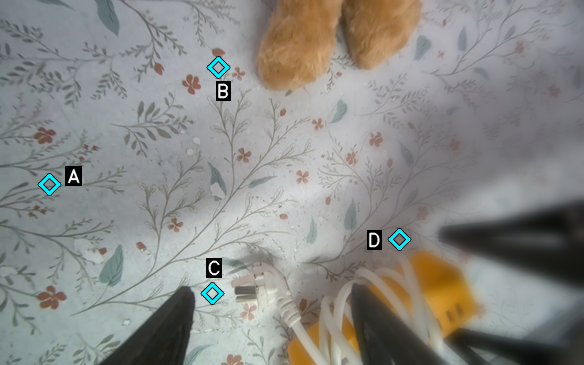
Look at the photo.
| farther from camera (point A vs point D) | point D |
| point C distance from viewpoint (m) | 0.189 |
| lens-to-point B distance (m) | 0.197 |
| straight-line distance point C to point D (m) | 0.200 |
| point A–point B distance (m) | 0.173 |
